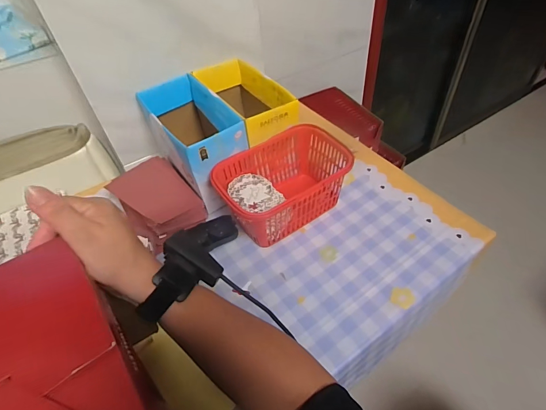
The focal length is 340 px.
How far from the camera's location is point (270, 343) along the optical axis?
319 millimetres

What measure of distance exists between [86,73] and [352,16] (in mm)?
740

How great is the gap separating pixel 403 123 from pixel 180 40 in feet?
4.34

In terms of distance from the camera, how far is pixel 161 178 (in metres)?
0.68

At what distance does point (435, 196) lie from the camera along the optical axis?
2.031 ft

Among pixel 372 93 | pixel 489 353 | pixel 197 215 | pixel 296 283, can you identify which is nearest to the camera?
pixel 296 283

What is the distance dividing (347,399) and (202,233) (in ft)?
1.18

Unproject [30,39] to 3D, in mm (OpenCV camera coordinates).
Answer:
(-440, -301, 645)

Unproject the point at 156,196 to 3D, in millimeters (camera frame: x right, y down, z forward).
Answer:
(-217, -16, 648)

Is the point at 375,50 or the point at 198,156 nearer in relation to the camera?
the point at 198,156

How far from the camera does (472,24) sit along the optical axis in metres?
1.43

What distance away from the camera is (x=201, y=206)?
62.5 cm

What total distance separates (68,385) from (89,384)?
1.3 centimetres

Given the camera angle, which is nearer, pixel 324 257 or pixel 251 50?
pixel 324 257

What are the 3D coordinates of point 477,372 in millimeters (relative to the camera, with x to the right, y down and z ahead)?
(614, 502, 980)

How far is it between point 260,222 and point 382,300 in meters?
0.22

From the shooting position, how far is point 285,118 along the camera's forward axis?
0.61 meters

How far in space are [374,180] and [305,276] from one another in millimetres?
265

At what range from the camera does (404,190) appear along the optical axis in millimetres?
660

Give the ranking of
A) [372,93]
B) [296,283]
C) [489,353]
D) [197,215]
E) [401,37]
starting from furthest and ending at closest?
[401,37] > [372,93] > [489,353] > [197,215] > [296,283]

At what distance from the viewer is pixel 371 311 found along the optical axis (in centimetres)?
49.5

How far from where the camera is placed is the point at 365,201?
0.64 m

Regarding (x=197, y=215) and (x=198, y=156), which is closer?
(x=198, y=156)
